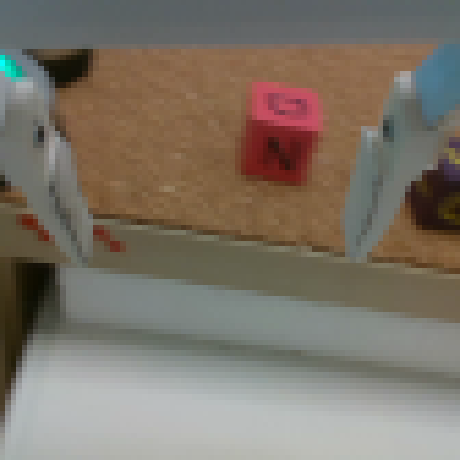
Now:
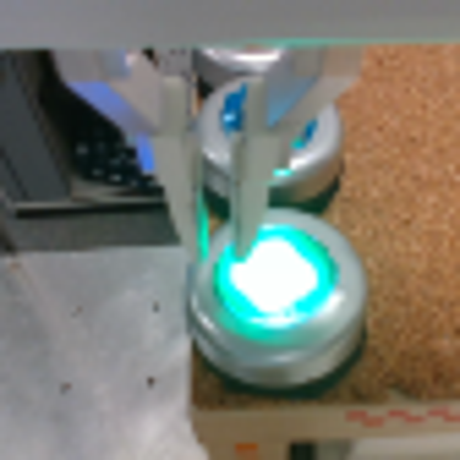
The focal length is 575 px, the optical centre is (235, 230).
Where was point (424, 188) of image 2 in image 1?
[160, 95]
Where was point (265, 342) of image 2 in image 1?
out of view
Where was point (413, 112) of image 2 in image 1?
[180, 49]
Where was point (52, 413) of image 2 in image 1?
out of view
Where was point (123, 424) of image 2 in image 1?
out of view
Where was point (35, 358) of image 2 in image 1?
out of view
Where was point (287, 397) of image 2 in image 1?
out of view
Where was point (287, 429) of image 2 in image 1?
out of view
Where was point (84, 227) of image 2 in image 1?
out of view
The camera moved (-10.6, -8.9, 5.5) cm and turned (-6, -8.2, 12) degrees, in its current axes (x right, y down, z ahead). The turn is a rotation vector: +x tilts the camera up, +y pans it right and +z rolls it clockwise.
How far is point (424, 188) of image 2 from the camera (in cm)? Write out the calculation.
In image 1: (160, 95)
Lens distortion: small
Without the rotation = (160, 95) rotated by (6, 8.2, -12) degrees = (208, 43)
Parallax in x = 208 − 424 = -216 px
Pixels from centre = 208 − 235 = -27 px
Depth = (focal length × move right − pixels from centre × move ahead) / parallax = (575 × (-10.6) − (-27) × 5.5) / (-216) = (-6095 − (-148.5)) / (-216) = -5946.5 / (-216) = 27.5 cm
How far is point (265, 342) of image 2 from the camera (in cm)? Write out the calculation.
In image 1: out of view, so can't triangulate
Depth ≈ 19.9 cm
